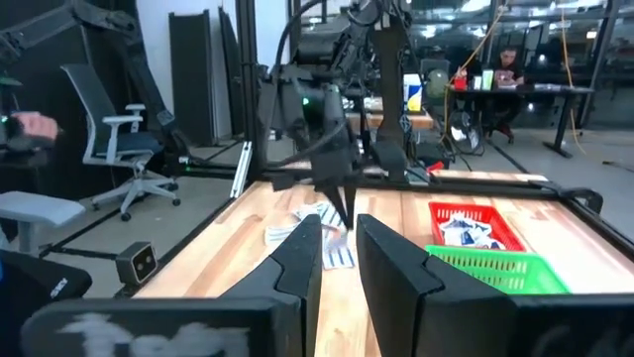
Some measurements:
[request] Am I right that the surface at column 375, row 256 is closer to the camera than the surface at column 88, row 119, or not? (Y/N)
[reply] Y
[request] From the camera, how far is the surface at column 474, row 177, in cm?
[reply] ~85.4 cm
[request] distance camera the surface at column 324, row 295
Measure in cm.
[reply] ~44.2 cm
